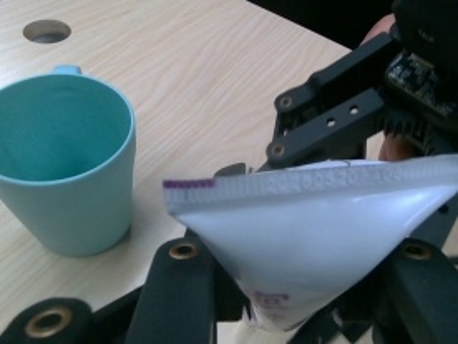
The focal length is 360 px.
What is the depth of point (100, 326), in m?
0.065
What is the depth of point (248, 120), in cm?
38.0
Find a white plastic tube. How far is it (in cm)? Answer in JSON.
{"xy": [301, 226], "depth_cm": 6.7}
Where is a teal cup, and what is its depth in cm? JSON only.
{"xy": [48, 135], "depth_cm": 25.3}
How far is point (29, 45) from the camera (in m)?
0.392
